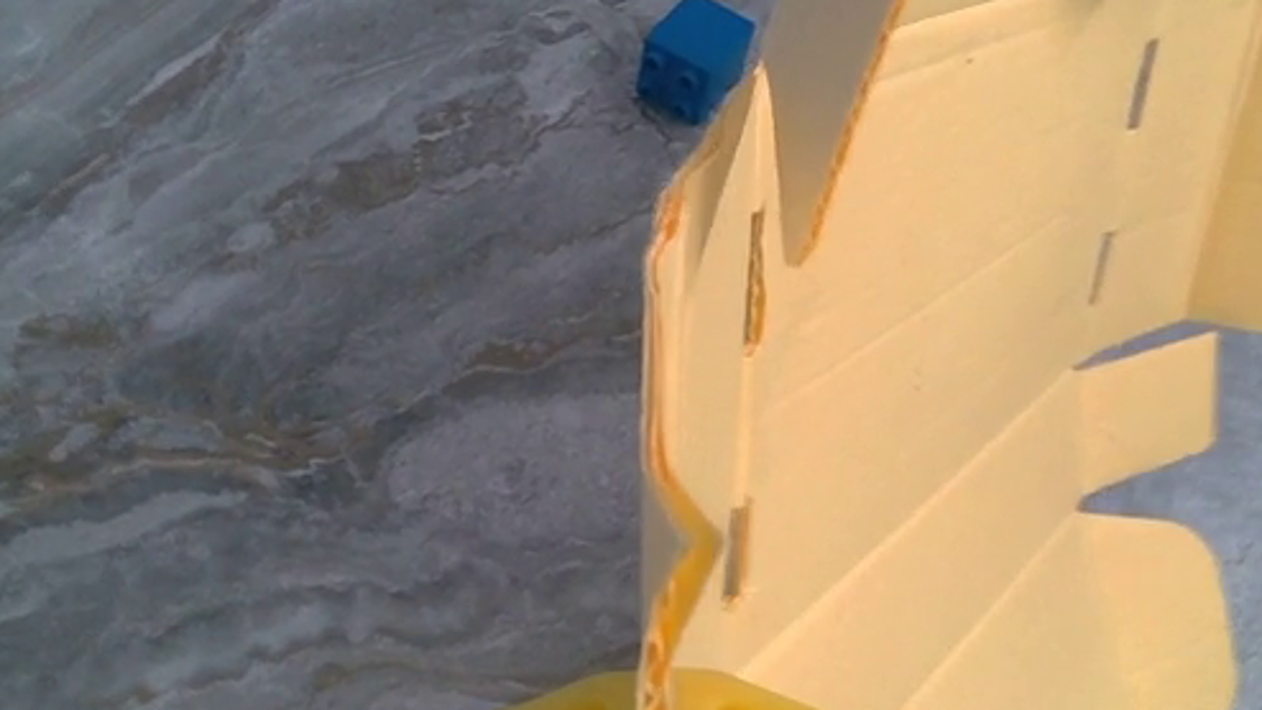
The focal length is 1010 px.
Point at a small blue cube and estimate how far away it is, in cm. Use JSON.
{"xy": [696, 49], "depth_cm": 40.4}
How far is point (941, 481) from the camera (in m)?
0.202
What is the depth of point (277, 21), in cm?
42.7
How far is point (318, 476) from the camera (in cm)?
32.4
